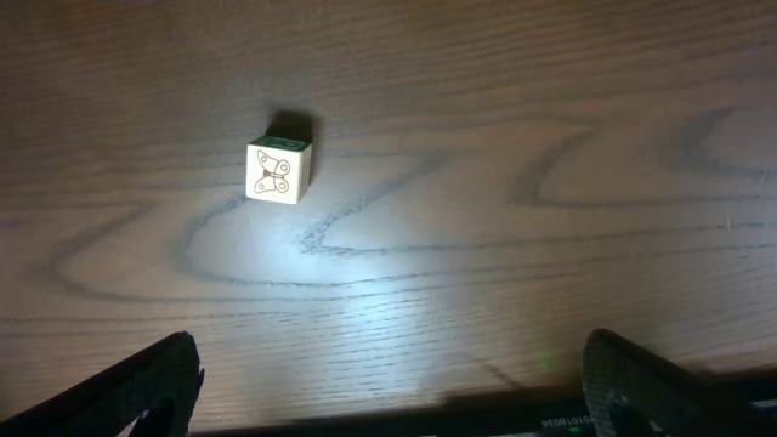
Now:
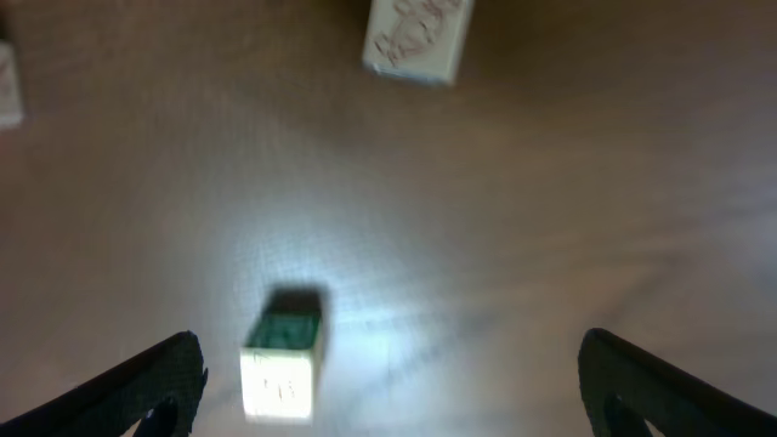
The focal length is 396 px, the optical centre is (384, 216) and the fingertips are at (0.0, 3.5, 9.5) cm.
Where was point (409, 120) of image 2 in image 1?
out of view
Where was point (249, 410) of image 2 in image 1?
[249, 194]
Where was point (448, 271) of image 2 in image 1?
[415, 113]
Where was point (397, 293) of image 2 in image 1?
[374, 126]
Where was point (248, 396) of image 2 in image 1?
[250, 181]
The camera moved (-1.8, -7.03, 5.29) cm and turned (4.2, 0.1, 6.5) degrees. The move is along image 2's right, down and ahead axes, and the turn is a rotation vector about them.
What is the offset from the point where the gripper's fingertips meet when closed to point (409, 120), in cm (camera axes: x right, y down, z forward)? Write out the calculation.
Match in image 1: out of view, so can't triangulate
Depth by eye ≈ 16.1 cm
Right of the camera = (x - centre x) × depth / focal length = (409 - 384) × 16.1 / 396 = 1.0 cm
Down from the camera = (y - centre y) × depth / focal length = (120 - 216) × 16.1 / 396 = -3.9 cm
Offset = (right, down, depth) - fingertips = (1.0, -3.9, 16.1) - (0.0, 3.5, 9.5) = (1.0, -7.4, 6.6) cm
Between the fingers? no
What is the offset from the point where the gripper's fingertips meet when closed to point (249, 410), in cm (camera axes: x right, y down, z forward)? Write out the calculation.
Match in image 1: (249, 194)
Lens distortion: small
With the camera's turn undone = (249, 194) rotated by (-4.2, -0.1, -6.5) degrees = (248, 238)
Disparity in y = 238 - 410 = -172 px
Pixels from centre = 238 - 216 = 22 px
Depth = (focal length × move down - pixels from centre × move ahead) / disparity = (396 × (-7.03) - 22 × 5.29) / (-172) = (-2783.88 - 116.38) / (-172) = -2900.26 / (-172) = 16.9 cm
Right of the camera = (x - centre x) × depth / focal length = (249 - 384) × 16.9 / 396 = -5.8 cm
Down from the camera = (y - centre y) × depth / focal length = (410 - 216) × 16.9 / 396 = 8.3 cm
Offset = (right, down, depth) - fingertips = (-5.8, 8.3, 16.9) - (0.0, 3.5, 9.5) = (-5.8, 4.8, 7.4) cm
Between the fingers? no
